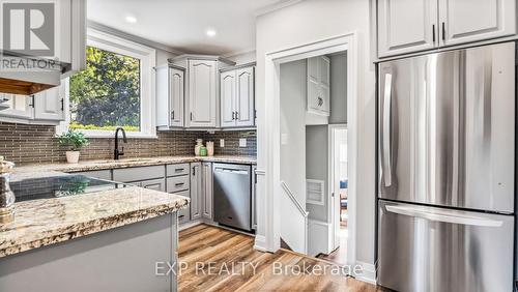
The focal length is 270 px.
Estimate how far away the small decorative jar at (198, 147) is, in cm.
431.4
